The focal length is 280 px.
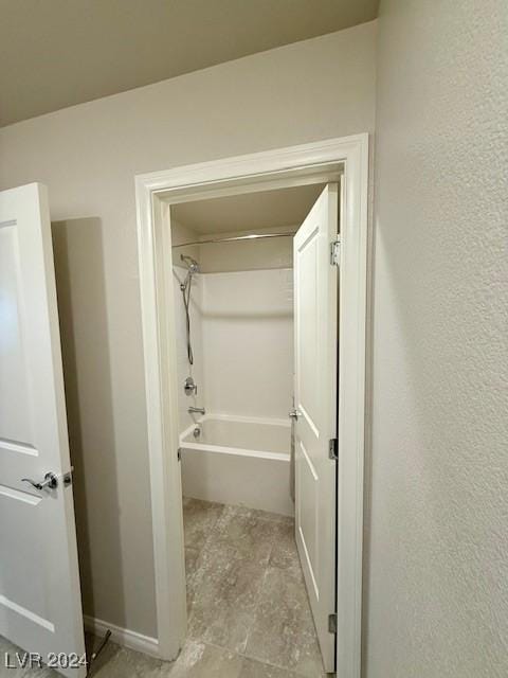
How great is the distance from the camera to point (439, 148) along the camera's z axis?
1.43 ft

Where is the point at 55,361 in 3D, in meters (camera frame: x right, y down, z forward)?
(-0.75, 0.09, 1.04)

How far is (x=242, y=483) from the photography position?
2199 mm

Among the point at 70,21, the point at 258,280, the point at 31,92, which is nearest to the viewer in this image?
the point at 70,21

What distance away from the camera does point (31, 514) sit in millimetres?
1152

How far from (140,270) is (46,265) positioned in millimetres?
320

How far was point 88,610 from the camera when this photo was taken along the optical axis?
1.38 meters

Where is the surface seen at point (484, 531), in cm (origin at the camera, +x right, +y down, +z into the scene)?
(26, 22, 31)

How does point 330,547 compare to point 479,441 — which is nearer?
point 479,441

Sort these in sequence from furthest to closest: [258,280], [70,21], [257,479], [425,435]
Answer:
[258,280], [257,479], [70,21], [425,435]

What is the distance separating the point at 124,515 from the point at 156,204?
1.36 m

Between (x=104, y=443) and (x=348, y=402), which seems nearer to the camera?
(x=348, y=402)

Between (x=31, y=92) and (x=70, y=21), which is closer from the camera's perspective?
(x=70, y=21)

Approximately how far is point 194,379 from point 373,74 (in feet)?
8.25

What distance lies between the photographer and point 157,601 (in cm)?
122

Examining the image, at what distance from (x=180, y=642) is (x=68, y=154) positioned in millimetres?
2264

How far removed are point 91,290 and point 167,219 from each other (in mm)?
456

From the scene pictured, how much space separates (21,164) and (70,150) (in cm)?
29

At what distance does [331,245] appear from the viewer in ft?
3.43

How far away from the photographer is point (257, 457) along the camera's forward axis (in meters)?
2.12

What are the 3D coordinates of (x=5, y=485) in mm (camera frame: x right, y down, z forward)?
(-1080, 638, 1204)

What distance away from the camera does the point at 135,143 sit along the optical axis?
1114 millimetres

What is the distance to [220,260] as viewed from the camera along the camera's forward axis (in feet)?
9.53
